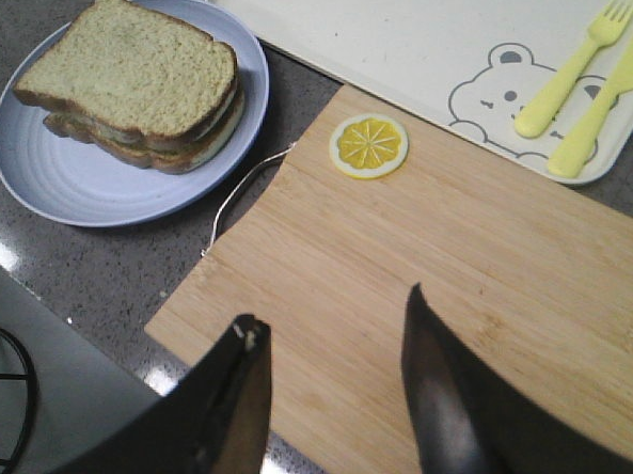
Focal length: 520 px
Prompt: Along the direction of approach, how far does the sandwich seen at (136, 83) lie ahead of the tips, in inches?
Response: The fingertips would draw level with the sandwich seen at (136, 83) after a forward move of 11.8 inches.

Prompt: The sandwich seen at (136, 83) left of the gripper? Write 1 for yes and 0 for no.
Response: 1

